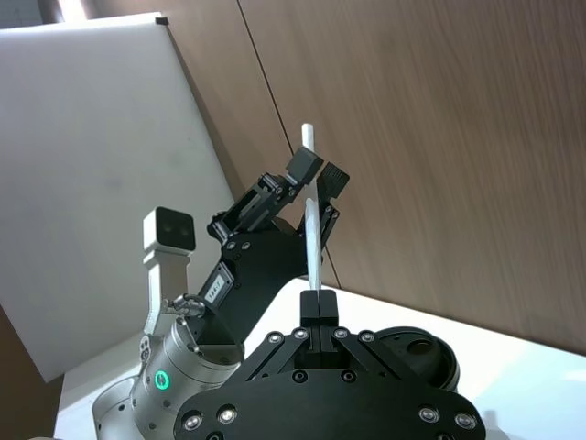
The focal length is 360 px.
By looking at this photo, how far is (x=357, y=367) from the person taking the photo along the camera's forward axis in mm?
136

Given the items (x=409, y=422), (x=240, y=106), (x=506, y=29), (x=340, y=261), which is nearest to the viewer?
(x=409, y=422)

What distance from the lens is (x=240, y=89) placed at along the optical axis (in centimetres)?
67.0

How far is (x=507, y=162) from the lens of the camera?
329mm

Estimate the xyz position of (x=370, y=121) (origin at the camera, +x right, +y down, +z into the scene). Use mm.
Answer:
(94, -122, 446)

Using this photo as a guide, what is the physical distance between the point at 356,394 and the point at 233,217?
5.55 inches

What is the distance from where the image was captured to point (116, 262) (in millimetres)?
786

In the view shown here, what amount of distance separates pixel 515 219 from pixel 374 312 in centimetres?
27.3

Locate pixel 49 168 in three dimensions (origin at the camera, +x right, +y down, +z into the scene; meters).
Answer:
(-0.491, -0.104, 0.714)

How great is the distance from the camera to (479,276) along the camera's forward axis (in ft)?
1.343

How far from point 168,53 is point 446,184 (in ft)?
2.337

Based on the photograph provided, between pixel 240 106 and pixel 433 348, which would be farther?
pixel 240 106

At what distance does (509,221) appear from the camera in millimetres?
352

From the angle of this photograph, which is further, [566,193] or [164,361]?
[566,193]

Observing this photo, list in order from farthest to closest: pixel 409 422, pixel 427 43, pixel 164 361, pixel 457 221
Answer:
pixel 457 221, pixel 427 43, pixel 164 361, pixel 409 422

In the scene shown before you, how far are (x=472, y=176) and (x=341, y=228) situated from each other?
258 mm

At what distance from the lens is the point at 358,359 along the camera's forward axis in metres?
0.135

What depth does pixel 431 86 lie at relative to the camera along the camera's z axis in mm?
360

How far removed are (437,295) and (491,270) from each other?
0.100 meters

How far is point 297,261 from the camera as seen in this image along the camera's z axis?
0.830ft

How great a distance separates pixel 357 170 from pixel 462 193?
0.519 feet

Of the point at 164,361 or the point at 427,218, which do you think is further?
the point at 427,218

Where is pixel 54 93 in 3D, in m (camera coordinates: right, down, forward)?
(-0.480, -0.253, 0.711)
